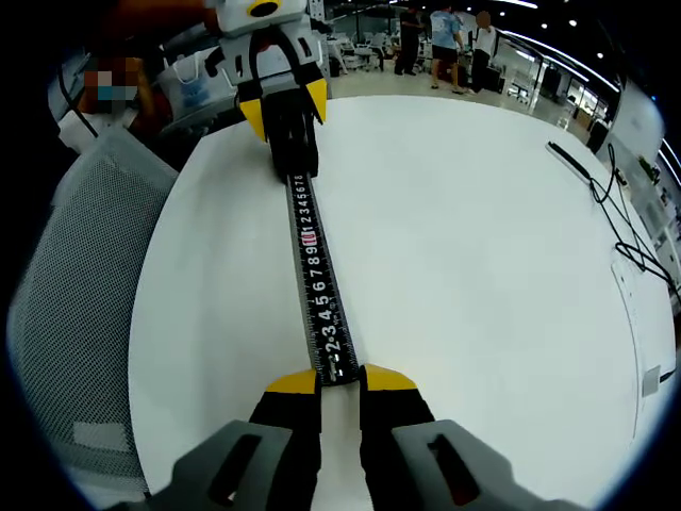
(1) What's the camera depth reading for pixel 232,223?
Solution: 0.20 m.
(2) Estimate the distance between the camera and pixel 249,386.
Solution: 0.12 m.
(3) Identify whichever of pixel 282,177 and pixel 337,277 lies farther from the camera.
Solution: Pixel 282,177.
(4) For this image, determine the depth of pixel 273,390.
Solution: 0.08 m.
(5) is pixel 507,208 more distant from the lens than pixel 457,307
Answer yes or no.
Solution: Yes.
(6) What's the 3D distance pixel 232,223 to pixel 337,277?
Solution: 0.12 m.
